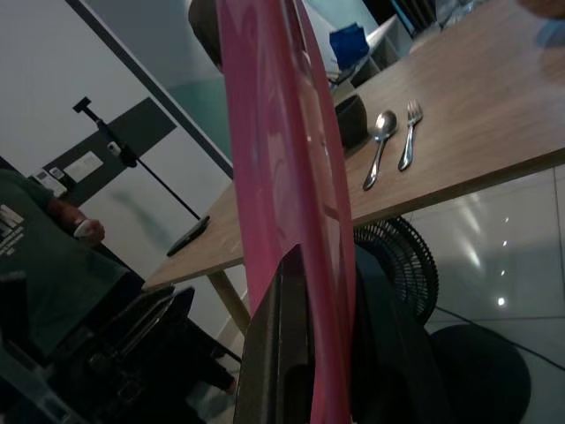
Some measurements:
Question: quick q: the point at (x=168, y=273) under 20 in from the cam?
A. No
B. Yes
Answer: A

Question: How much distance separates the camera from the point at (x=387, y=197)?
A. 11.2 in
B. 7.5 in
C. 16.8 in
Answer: C

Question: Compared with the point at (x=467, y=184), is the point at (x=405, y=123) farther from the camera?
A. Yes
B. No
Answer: A

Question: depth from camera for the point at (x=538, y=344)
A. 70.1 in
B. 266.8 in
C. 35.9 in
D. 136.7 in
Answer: C

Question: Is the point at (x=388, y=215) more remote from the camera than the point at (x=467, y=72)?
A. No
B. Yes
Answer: A

